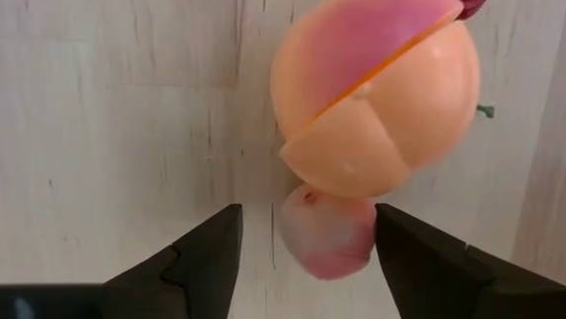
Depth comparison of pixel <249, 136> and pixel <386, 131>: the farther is pixel <249, 136>.
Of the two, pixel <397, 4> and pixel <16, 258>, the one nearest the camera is pixel <397, 4>.
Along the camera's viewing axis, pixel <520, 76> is 4.6 inches out.
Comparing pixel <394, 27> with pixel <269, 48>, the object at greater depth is pixel <269, 48>.
